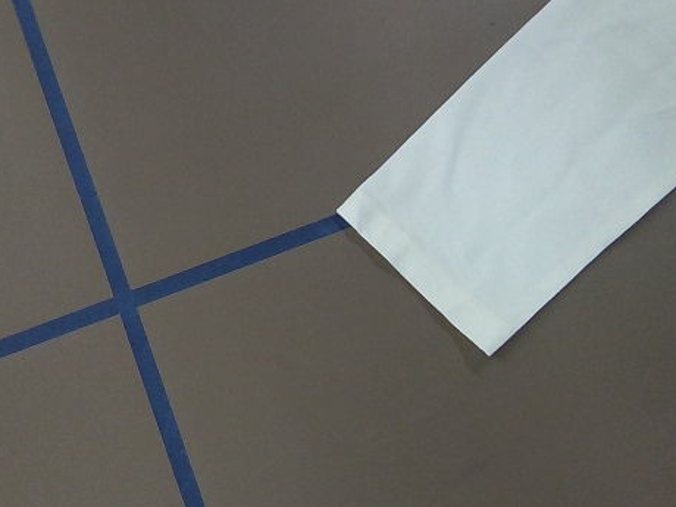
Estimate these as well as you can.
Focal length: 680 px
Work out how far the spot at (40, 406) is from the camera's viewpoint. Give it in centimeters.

roughly 36.9 cm

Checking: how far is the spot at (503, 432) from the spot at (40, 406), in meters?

roughly 0.253 m

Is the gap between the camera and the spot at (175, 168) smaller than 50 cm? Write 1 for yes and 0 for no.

1

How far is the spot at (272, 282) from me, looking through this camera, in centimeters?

roughly 38.4 cm

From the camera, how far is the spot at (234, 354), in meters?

roughly 0.377 m

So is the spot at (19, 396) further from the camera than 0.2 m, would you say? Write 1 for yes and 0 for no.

1

